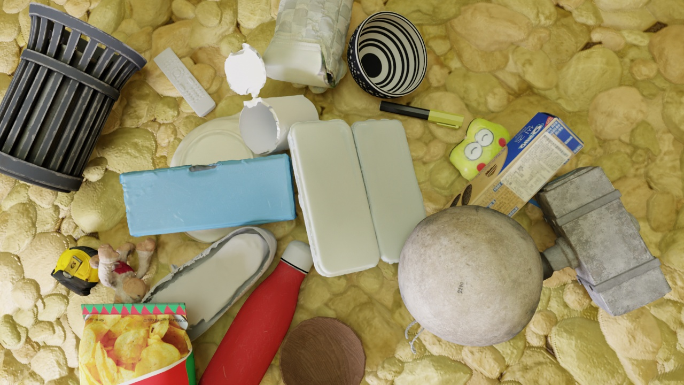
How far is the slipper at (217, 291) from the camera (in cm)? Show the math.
Edges: (187, 328), (276, 241)
Real size across the line of sight ≈ 17.3 cm
Apparent size = √((276 - 187)² + (328 - 241)²) = 124 px
Focal length ≈ 490 px
Distance = focal length · real size / apparent size = 490 · 17.3 / 124 = 68.4 cm
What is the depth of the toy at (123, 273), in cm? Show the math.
Edges: (89, 260), (151, 260)
Real size across the line of sight ≈ 8.8 cm
Apparent size = 151 - 89 = 62 px
Distance = focal length · real size / apparent size = 490 · 8.8 / 62 = 69.5 cm
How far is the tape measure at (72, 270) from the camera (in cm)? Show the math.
Edges: (80, 246), (80, 295)
Real size across the line of sight ≈ 7.4 cm
Apparent size = 295 - 246 = 49 px
Distance = focal length · real size / apparent size = 490 · 7.4 / 49 = 74.0 cm
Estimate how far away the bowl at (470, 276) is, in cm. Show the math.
Edges: (397, 276), (543, 276)
Real size across the line of sight ≈ 17.5 cm
Apparent size = 543 - 397 = 146 px
Distance = focal length · real size / apparent size = 490 · 17.5 / 146 = 58.7 cm
